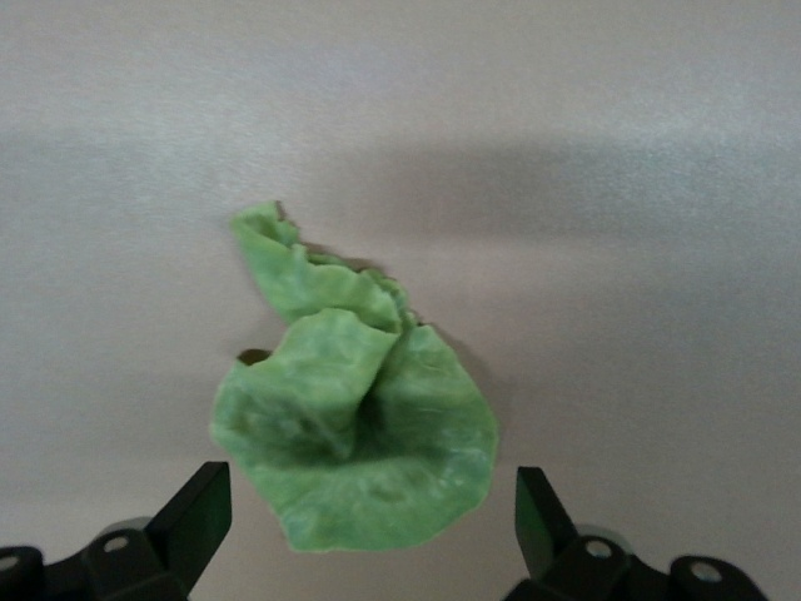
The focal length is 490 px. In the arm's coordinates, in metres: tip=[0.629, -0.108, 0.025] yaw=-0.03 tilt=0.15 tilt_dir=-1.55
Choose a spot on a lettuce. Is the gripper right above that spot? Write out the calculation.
Lettuce: at (363, 431)
Where the gripper would land: (377, 449)
Offset right in the picture ~ -0.005 m
Offset up in the picture ~ 0.008 m
Picture right, in the arm's axes = (cos(yaw), sin(yaw)) = (cos(-0.03), sin(-0.03)) = (1.000, -0.030)
Picture up, in the arm's axes = (-sin(yaw), cos(yaw)) = (0.030, 1.000)
Move = offset right * picture right + offset up * picture up = -0.005 * (1.000, -0.030) + 0.008 * (0.030, 1.000) = (-0.005, 0.008) m
New position = tip + move = (0.629, -0.108) + (-0.005, 0.008) = (0.624, -0.100) m
Length of the move = sqrt((-0.005)**2 + 0.008**2) = 0.009 m
Lined up (within 0.02 m)? 0.009 < 0.02, so yes
